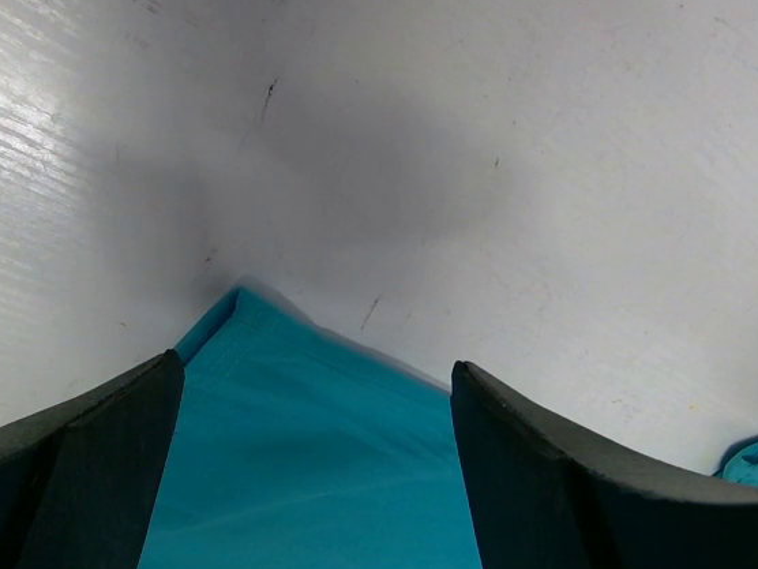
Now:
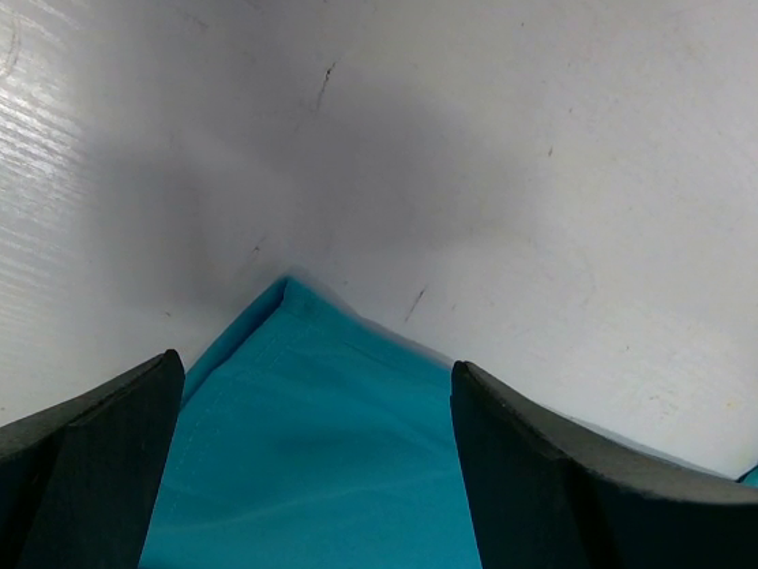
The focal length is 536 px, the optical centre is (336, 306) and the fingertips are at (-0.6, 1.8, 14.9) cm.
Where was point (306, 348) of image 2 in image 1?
[261, 357]
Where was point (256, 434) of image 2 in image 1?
[217, 441]
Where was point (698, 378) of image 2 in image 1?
[660, 382]
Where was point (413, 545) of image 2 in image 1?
[384, 550]
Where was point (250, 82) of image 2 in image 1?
[193, 98]
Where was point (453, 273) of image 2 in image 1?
[407, 281]
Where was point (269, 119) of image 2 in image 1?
[213, 133]
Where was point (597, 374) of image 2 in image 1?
[558, 379]
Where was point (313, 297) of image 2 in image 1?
[266, 307]
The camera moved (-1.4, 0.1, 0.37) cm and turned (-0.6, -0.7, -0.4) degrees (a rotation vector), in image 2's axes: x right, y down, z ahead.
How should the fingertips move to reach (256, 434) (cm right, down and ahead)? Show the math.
Match in image 1: (217, 441)
Lens distortion: small
Corrected for the turn = (217, 441) rotated by (0.6, 0.7, 0.4) degrees = (223, 434)
Disparity in x = 223 - 256 = -33 px
Pixels from centre = 223 - 336 = -113 px
Depth = (focal length · move right - pixels from centre · move ahead) / disparity = (536 · (-1.4) - (-113) · 0.37) / (-33) = (-750.4 - (-41.81)) / (-33) = -708.59 / (-33) = 21.5 cm
Right of the camera = (x - centre x) · depth / focal length = (256 - 336) · 21.5 / 536 = -3.2 cm
Down from the camera = (y - centre y) · depth / focal length = (434 - 306) · 21.5 / 536 = 5.1 cm
From the fingertips = (right, down, depth) - fingertips = (-3.2, 5.1, 21.5) - (-0.6, 1.8, 14.9) = (-2.6, 3.3, 6.6) cm
Would the fingertips close on that exact spot? no
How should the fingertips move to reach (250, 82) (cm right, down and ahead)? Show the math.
Match in image 1: (193, 98)
Lens distortion: small
Corrected for the turn = (193, 98) rotated by (0.6, 0.7, 0.4) degrees = (201, 91)
Disparity in x = 201 - 250 = -49 px
Pixels from centre = 201 - 336 = -135 px
Depth = (focal length · move right - pixels from centre · move ahead) / disparity = (536 · (-1.4) - (-135) · 0.37) / (-49) = (-750.4 - (-49.95)) / (-49) = -700.45 / (-49) = 14.3 cm
Right of the camera = (x - centre x) · depth / focal length = (250 - 336) · 14.3 / 536 = -2.3 cm
Down from the camera = (y - centre y) · depth / focal length = (82 - 306) · 14.3 / 536 = -6.0 cm
From the fingertips = (right, down, depth) - fingertips = (-2.3, -6.0, 14.3) - (-0.6, 1.8, 14.9) = (-1.7, -7.8, -0.6) cm
Would the fingertips close on that exact spot? no
